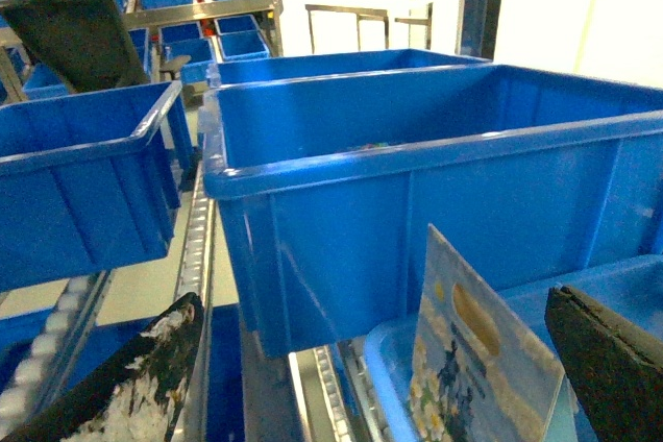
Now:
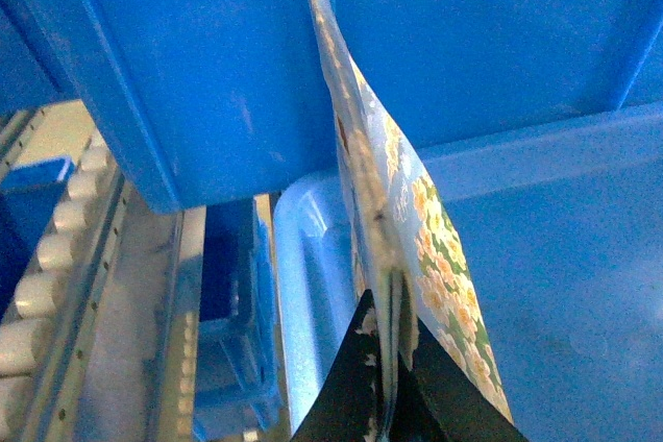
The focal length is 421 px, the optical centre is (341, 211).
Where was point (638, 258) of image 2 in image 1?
hidden
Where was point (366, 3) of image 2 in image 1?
[430, 222]
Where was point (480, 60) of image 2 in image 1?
[498, 248]
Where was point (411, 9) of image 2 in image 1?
[456, 223]
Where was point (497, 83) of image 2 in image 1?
[510, 261]
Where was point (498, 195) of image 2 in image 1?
hidden
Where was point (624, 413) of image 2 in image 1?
out of view
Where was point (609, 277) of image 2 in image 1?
hidden
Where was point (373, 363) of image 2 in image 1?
on the gripper
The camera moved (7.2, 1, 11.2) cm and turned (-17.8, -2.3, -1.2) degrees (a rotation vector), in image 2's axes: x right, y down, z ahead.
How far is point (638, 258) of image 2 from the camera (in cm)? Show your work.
Same point in image 1: hidden, so can't triangulate
Estimated depth ≈ 23.2 cm
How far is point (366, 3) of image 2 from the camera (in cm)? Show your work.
Same point in image 1: (430, 222)
Lens distortion: small
Without the rotation = (430, 222) rotated by (17.8, 2.3, 1.2) degrees = (453, 90)
Parallax in x = 453 - 366 = 87 px
Pixels from centre = 453 - 341 = 112 px
Depth = (focal length × move right - pixels from centre × move ahead) / parallax = (421 × 7.2 - 112 × 11.2) / 87 = (3031.2 - 1254.4) / 87 = 1776.8 / 87 = 20.4 cm
